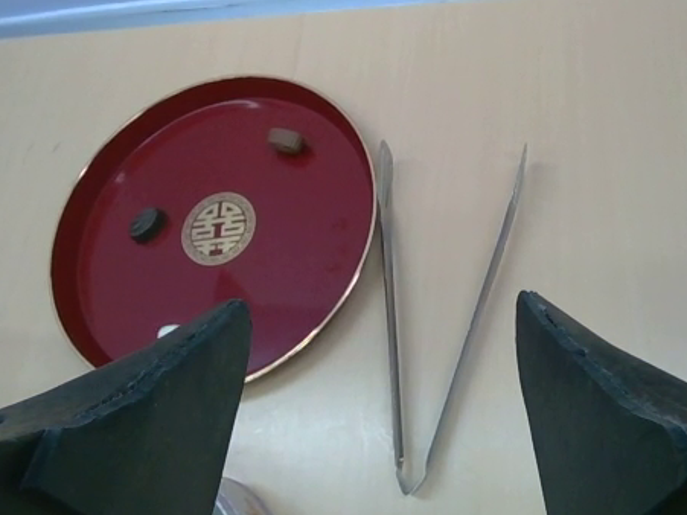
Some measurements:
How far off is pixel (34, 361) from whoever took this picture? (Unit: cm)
Approx. 55.1 centimeters
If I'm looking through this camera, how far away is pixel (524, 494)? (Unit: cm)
Approx. 39.4 centimeters
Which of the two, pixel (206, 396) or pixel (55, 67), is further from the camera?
Pixel (55, 67)
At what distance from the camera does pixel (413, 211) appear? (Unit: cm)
Approx. 49.7 centimeters
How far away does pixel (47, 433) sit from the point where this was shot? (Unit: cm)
Approx. 7.4 centimeters
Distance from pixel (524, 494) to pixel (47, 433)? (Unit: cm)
Approx. 38.1 centimeters
